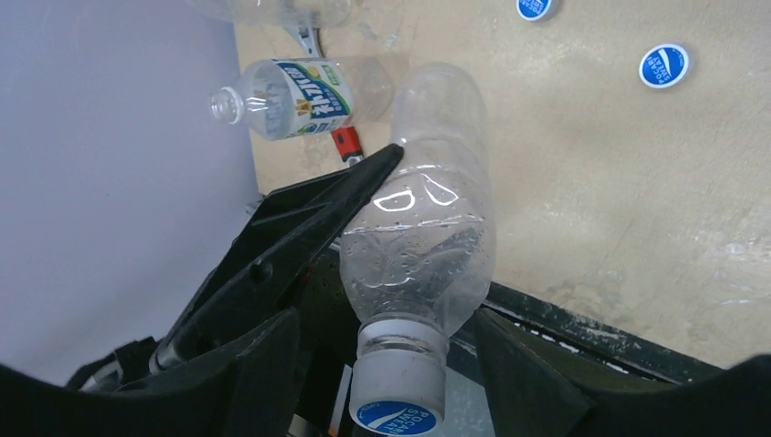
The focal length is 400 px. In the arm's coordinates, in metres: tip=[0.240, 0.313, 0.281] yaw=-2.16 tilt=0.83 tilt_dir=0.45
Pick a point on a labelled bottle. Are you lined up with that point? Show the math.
Labelled bottle: pixel (418, 237)
Where the gripper would land, going straight down: (386, 320)
Error right in the image ≈ -0.003 m
Error up in the image ≈ 0.027 m
Image right, in the arm's axes = (cos(yaw), sin(yaw)) = (cos(-2.16), sin(-2.16)) = (-0.556, -0.831)
Image up, in the arm's axes = (-sin(yaw), cos(yaw)) = (0.831, -0.556)
Move = error right × image right + error up × image up = -0.003 × (-0.556, -0.831) + 0.027 × (0.831, -0.556) = (0.024, -0.013) m
Target = tip + move = (0.240, 0.313) + (0.024, -0.013) = (0.264, 0.300) m
Length of the move = √(0.024² + (-0.013)²) = 0.027 m
Lined up (within 0.02 m)? 0.027 ≥ 0.02, so no
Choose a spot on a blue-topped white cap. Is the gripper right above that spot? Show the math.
Blue-topped white cap: pixel (665, 64)
Where the gripper would land, going straight down: (386, 320)
Error right in the image ≈ 0.028 m
Error up in the image ≈ 0.095 m
Image right, in the arm's axes = (cos(yaw), sin(yaw)) = (cos(-2.16), sin(-2.16)) = (-0.556, -0.831)
Image up, in the arm's axes = (-sin(yaw), cos(yaw)) = (0.831, -0.556)
Move = error right × image right + error up × image up = 0.028 × (-0.556, -0.831) + 0.095 × (0.831, -0.556) = (0.063, -0.076) m
Target = tip + move = (0.240, 0.313) + (0.063, -0.076) = (0.303, 0.237) m
Length of the move = √(0.063² + (-0.076)²) = 0.099 m
Lined up (within 0.02 m)? 0.099 ≥ 0.02, so no
